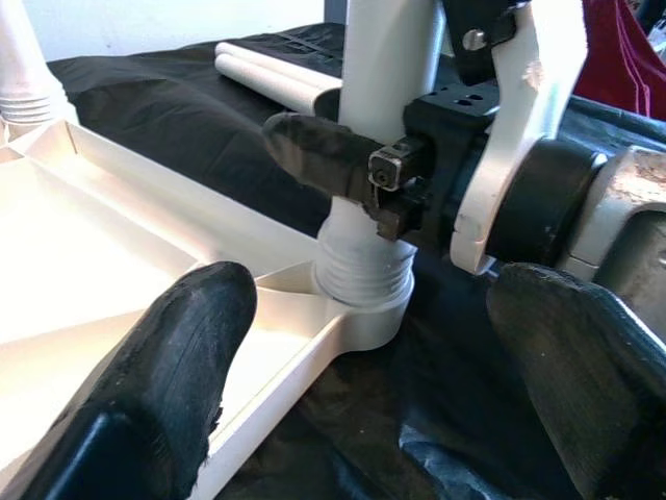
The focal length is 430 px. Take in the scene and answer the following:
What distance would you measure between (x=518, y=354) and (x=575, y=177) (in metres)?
0.056

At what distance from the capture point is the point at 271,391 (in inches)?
6.45

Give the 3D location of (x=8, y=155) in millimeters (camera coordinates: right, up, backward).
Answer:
(-245, 71, -311)

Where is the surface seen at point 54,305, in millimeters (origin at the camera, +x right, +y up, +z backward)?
(-153, -30, -225)

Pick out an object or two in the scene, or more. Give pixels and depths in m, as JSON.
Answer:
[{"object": "socket", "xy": [370, 329], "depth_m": 0.204}]

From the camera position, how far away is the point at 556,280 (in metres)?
0.077

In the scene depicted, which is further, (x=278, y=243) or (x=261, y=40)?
(x=261, y=40)

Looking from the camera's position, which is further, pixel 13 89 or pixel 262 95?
pixel 262 95

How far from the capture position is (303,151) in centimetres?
15.9

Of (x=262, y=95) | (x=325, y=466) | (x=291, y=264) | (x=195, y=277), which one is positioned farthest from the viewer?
(x=262, y=95)

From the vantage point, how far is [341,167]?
15.1 cm

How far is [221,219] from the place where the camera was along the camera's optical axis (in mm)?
257

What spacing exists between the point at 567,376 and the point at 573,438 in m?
0.010

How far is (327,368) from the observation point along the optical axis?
0.206m

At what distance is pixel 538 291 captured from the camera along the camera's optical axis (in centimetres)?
8.2

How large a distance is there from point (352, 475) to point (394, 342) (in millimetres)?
72

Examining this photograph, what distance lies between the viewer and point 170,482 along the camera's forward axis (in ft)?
0.205

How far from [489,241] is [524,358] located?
1.92 inches
